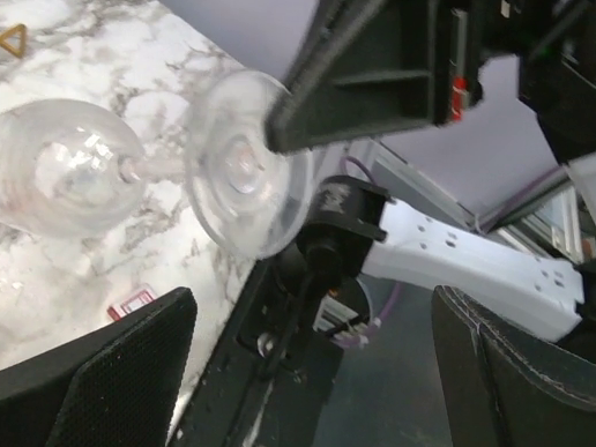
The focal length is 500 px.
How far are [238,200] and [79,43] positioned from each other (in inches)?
18.17

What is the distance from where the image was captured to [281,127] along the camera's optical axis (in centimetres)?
19.3

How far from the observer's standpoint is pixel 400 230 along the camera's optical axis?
440mm

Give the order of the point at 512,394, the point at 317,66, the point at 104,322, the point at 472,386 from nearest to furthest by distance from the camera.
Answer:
the point at 512,394
the point at 472,386
the point at 317,66
the point at 104,322

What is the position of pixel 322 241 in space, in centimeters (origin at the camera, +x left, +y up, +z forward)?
(-2.2, -1.6, 43.3)

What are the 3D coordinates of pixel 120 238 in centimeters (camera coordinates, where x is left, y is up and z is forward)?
(16.3, -1.4, 47.4)

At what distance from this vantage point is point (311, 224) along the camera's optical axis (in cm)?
43.3

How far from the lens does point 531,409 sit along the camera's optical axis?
0.240 ft

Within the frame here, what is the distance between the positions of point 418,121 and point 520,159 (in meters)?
0.563

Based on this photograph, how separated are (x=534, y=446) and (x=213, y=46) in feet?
2.202

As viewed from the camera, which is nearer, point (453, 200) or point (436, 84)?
point (436, 84)

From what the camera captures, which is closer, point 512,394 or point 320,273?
point 512,394

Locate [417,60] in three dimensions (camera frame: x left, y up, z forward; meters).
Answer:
(-0.054, 0.073, 0.221)

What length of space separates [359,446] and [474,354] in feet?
1.437

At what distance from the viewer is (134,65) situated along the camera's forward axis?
1.920ft

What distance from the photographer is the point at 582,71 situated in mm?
272

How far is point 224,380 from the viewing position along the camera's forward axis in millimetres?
458

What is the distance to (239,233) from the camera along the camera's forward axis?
0.195 meters

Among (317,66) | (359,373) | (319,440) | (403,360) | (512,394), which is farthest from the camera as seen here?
(403,360)

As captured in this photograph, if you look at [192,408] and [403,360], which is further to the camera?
[403,360]

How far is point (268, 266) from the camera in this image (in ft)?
1.743

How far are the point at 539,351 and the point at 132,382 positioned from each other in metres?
0.081

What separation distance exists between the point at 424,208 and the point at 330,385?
341 millimetres
